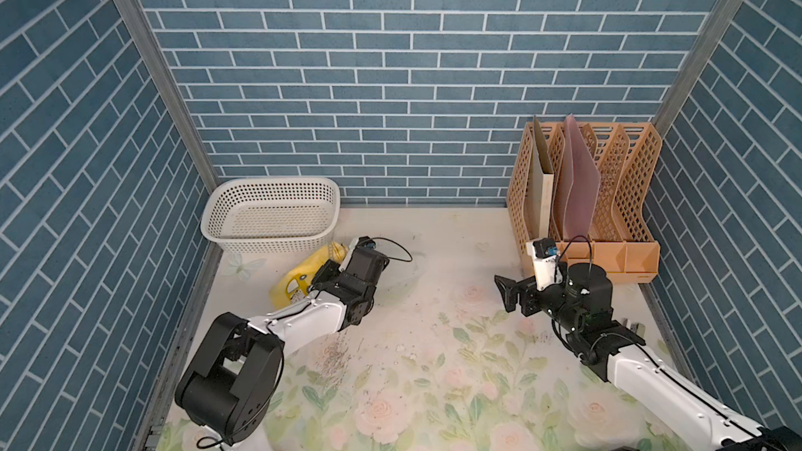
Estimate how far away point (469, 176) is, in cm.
118.9
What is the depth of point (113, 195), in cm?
79.2
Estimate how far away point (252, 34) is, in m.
0.88
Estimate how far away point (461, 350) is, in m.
0.94
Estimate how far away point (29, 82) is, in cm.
60.8
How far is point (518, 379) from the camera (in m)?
0.90
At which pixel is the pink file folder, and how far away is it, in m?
(578, 178), 0.937 m
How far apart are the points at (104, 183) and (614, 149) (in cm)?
115.9
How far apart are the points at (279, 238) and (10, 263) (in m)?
0.53
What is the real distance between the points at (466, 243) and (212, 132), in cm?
73.4
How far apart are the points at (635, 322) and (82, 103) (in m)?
1.22
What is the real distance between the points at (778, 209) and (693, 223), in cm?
21.7
